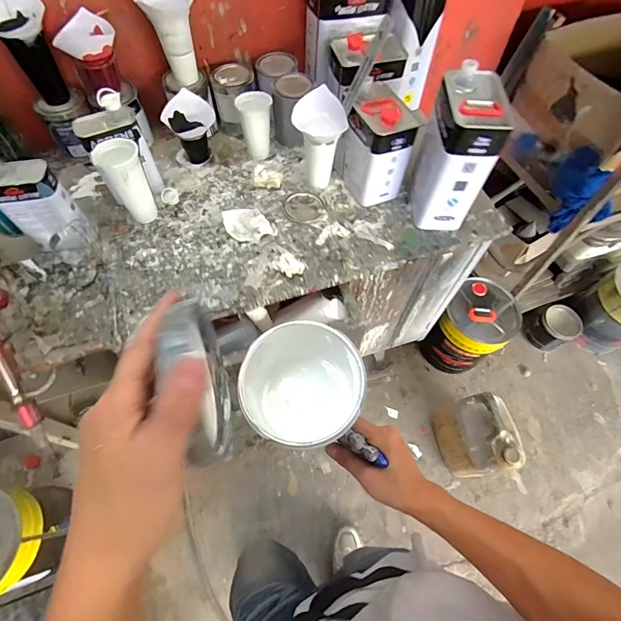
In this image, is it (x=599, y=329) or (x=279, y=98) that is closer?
(x=279, y=98)

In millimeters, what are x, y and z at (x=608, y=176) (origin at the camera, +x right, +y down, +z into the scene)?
(678, -305, 838)

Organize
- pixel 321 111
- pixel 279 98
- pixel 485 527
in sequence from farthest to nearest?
pixel 279 98, pixel 321 111, pixel 485 527

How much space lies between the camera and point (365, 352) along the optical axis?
1.28 m

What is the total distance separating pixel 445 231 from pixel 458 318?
499mm

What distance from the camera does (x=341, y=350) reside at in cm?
81.8

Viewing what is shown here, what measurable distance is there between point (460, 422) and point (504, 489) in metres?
0.39

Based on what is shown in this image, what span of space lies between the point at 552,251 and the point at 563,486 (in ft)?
2.75

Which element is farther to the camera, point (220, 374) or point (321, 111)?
point (321, 111)

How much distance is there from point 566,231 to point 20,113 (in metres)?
1.39

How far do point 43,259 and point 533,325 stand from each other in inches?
64.09

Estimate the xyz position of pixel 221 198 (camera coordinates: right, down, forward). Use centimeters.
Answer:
(-20.5, -25.7, 84.9)

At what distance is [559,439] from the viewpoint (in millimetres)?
1356

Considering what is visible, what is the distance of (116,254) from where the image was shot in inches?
30.03

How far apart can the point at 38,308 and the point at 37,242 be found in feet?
0.46

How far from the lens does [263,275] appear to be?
75.3 centimetres

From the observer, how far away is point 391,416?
4.619 feet

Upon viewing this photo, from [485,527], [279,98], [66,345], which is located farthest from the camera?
[279,98]

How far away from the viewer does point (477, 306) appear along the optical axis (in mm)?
1253

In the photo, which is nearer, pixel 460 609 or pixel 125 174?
pixel 460 609

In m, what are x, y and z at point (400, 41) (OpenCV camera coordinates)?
(0.212, -0.632, 0.864)

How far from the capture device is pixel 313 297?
0.84m

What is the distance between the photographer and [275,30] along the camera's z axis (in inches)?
34.96
